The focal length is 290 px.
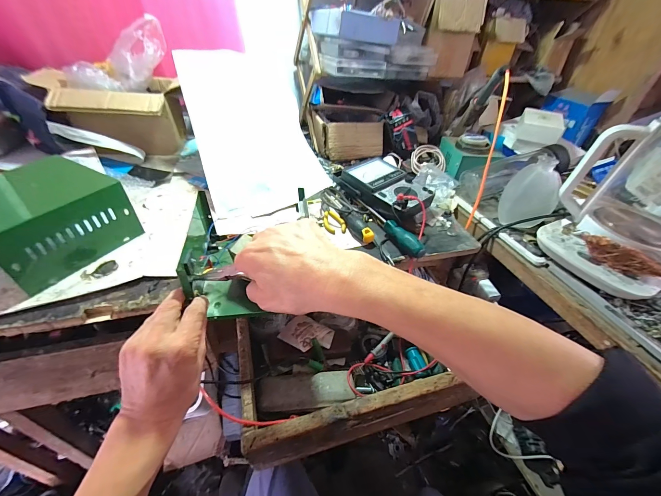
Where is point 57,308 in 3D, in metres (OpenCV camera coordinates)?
(-0.358, 0.080, 0.385)

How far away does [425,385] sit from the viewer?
1.392 ft

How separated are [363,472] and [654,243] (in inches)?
37.28

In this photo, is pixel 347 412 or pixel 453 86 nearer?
pixel 347 412

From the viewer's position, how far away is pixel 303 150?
673mm

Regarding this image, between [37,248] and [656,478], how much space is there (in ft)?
2.053

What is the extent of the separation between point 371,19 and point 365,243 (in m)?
0.426

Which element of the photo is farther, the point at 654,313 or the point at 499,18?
the point at 499,18

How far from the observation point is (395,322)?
0.229 metres

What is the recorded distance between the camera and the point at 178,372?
0.287 m

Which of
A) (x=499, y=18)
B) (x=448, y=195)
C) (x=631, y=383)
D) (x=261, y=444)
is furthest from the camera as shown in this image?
(x=499, y=18)

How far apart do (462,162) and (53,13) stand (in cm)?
89.4

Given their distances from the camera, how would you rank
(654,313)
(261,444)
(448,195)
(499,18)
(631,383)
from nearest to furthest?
(631,383)
(261,444)
(654,313)
(448,195)
(499,18)

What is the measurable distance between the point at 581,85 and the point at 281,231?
1015mm

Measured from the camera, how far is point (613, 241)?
43.0 cm

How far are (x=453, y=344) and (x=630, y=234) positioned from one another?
45.5 cm

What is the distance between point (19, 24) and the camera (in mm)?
588

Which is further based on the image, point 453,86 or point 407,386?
point 453,86

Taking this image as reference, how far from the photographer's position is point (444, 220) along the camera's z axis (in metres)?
0.585

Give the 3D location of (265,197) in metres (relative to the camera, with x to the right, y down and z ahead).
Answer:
(-0.136, -0.106, 0.611)

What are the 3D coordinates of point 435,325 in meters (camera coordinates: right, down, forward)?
(0.079, 0.058, 0.220)

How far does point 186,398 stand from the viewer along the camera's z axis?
304 mm

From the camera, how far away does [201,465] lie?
0.901 metres
